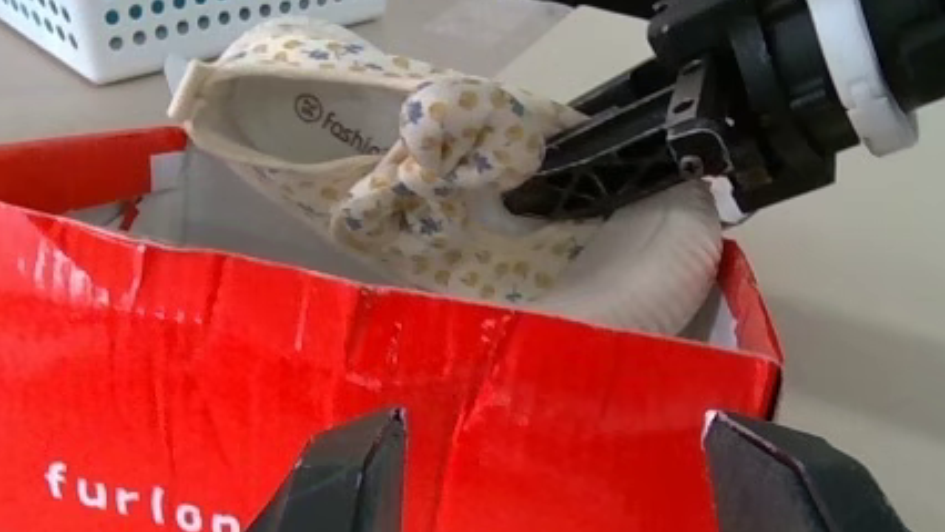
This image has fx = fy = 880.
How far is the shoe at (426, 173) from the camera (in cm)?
24.5
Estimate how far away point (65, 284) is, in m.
0.189
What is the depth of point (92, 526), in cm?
20.8
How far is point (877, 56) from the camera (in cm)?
20.8
